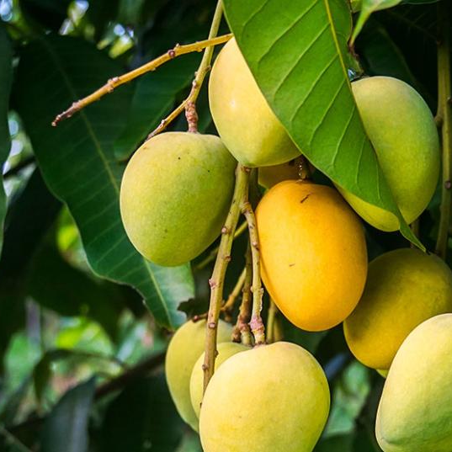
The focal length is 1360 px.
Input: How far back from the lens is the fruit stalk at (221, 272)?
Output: That's 87.8 centimeters.
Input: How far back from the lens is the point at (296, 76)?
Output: That's 79.5 centimeters.
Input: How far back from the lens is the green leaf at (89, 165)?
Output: That's 114.4 centimeters.
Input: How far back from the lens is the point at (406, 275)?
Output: That's 89.9 centimeters.
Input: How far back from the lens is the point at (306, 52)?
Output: That's 80.1 centimeters.
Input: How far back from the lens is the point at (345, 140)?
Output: That's 81.0 centimeters.
